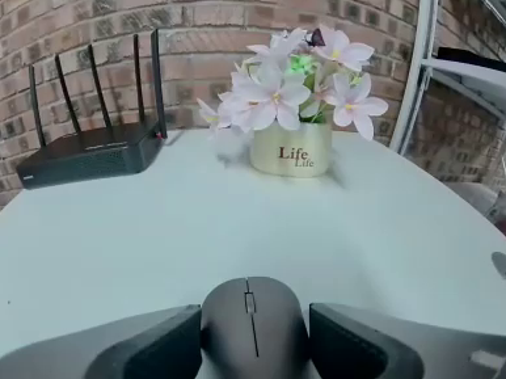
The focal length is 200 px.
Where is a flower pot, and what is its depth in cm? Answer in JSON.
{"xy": [299, 152], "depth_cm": 25.9}
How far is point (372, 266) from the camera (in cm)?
15.9
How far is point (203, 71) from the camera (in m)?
0.408
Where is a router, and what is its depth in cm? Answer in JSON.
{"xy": [125, 148], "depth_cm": 25.3}
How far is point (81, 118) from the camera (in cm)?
40.8
